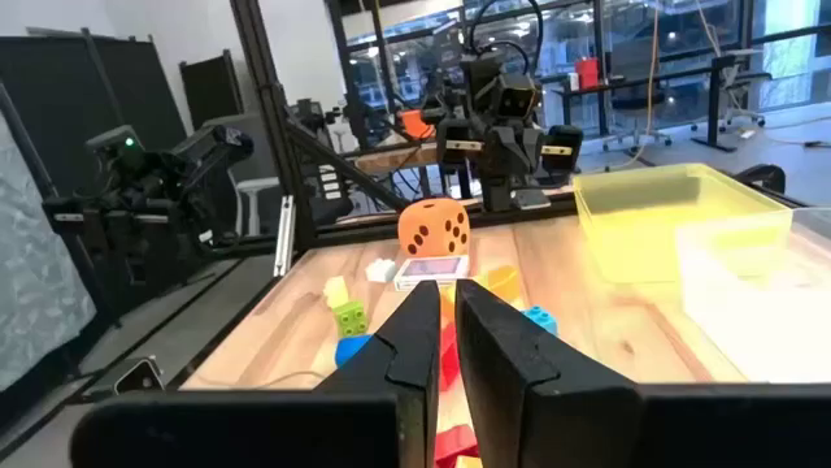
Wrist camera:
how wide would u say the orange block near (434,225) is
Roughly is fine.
11 centimeters
